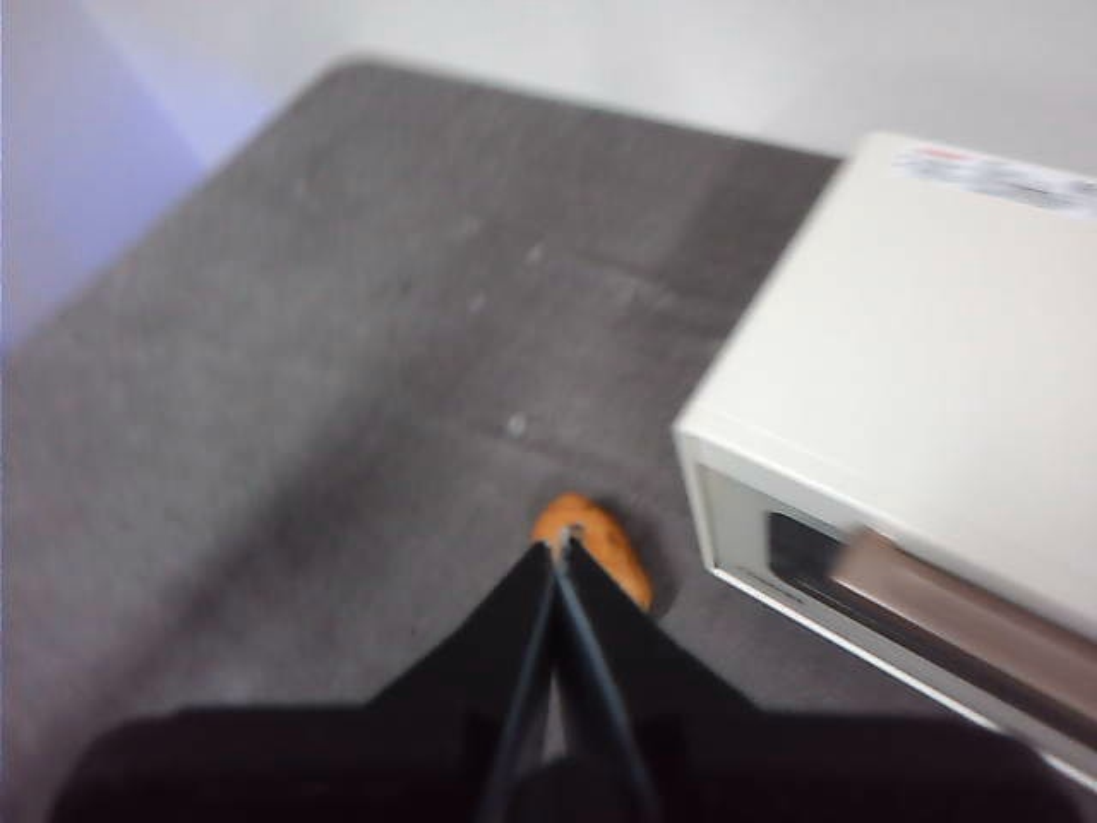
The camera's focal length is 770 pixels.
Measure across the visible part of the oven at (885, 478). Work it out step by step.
Physical size ≈ 28.6 cm
Edges: (885, 136), (885, 671)
Size in the image = 671 − 136 = 535 px
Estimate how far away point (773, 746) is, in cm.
5.5
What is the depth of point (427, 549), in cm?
55.2
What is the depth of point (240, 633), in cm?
54.4
